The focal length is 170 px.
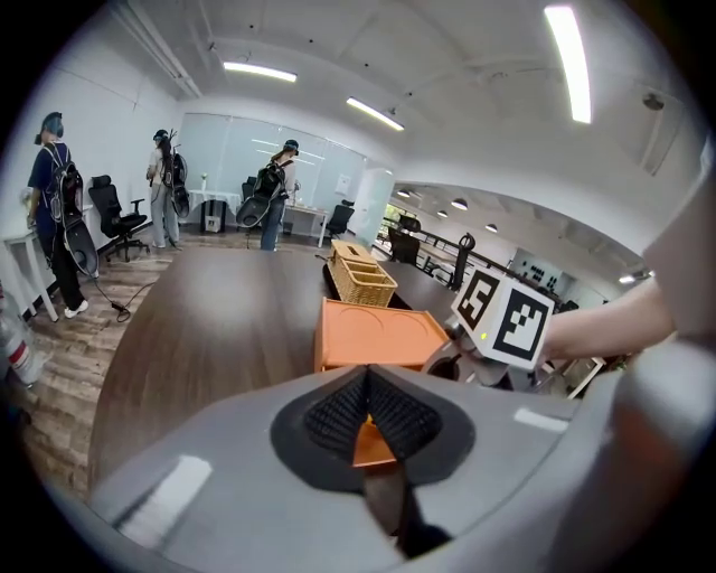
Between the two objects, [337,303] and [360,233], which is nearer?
[337,303]

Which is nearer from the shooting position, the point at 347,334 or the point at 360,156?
the point at 347,334

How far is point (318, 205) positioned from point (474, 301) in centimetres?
412.8

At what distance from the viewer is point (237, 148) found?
2284 millimetres

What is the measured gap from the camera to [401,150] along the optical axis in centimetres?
378.2

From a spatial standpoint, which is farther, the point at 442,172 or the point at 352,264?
the point at 442,172

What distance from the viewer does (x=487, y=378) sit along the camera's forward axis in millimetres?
119

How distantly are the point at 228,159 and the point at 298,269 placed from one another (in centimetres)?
381.2

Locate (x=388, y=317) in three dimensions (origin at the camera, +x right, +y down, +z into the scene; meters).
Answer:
(0.052, 0.063, 0.318)

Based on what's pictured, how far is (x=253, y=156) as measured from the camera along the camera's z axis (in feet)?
8.245

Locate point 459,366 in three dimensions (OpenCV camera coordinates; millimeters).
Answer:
(107, 90, 158)

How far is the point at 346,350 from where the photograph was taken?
213 mm

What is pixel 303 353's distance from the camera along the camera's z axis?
0.273 metres

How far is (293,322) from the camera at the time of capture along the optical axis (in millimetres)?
330

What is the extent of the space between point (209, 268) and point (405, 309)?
23.55 inches

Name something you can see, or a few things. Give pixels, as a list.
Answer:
- box (371, 441)

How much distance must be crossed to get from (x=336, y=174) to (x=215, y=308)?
163.48 inches

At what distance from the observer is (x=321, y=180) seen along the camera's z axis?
3.411 m
